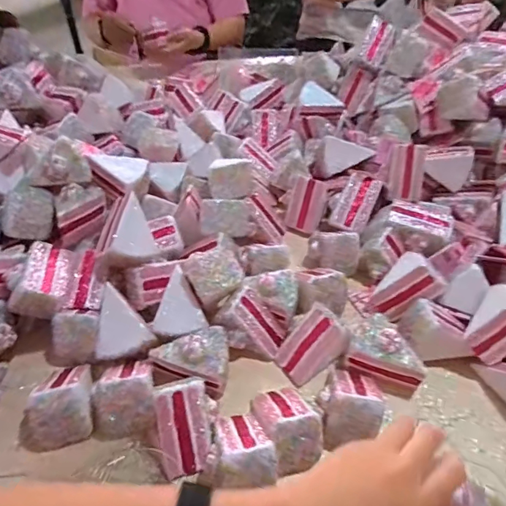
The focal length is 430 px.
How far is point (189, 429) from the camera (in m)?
0.404
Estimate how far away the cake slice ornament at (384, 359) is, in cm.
50.5
